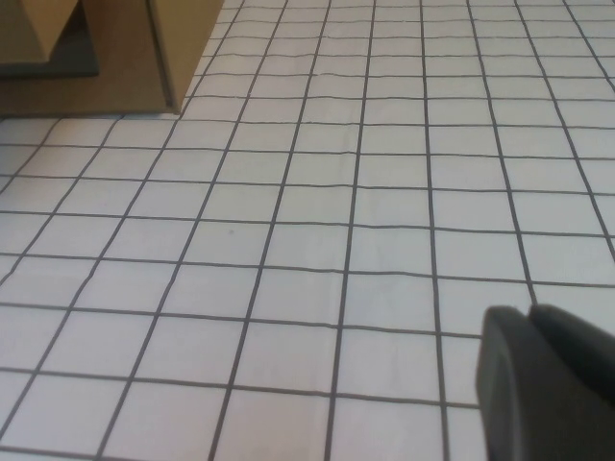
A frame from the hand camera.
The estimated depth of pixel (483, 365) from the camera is 116mm.
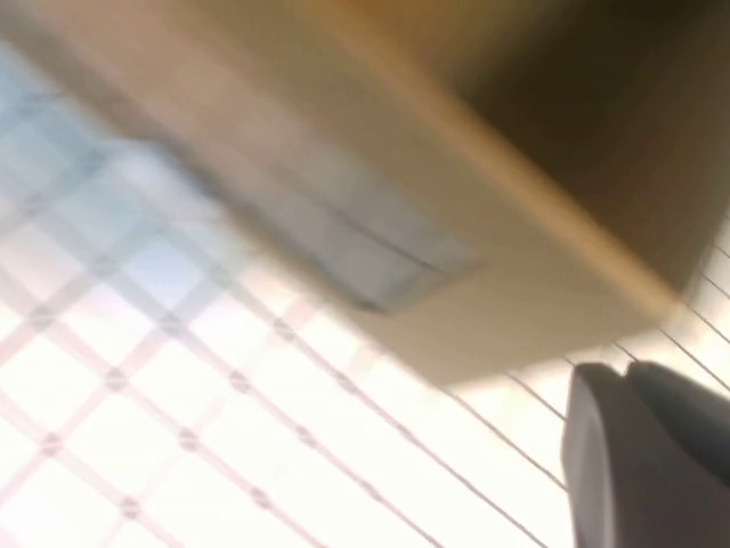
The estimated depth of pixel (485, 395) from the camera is 441mm.
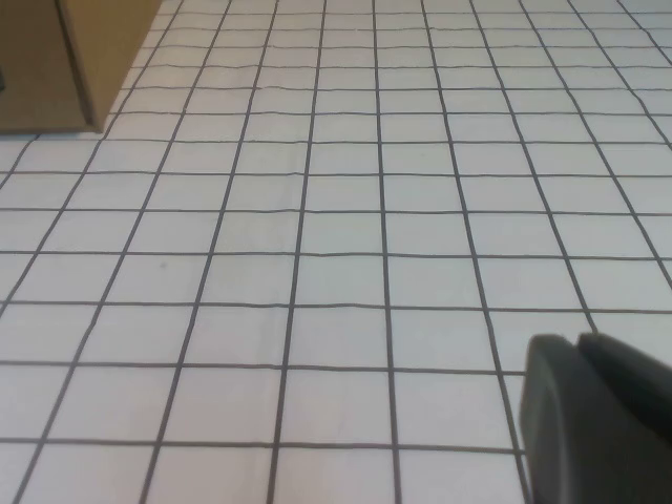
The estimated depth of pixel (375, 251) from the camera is 351mm.
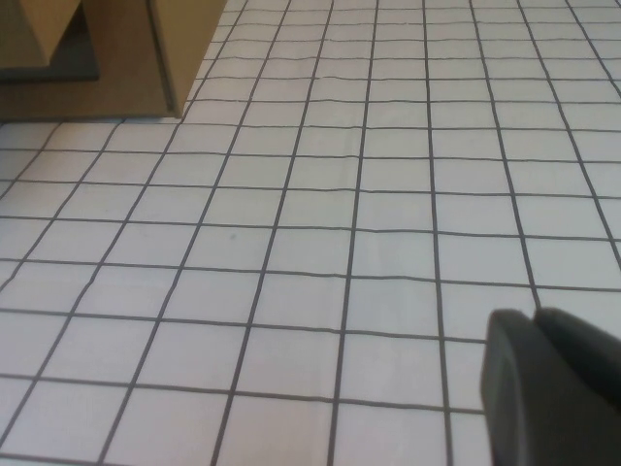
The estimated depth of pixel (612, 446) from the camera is 70mm.
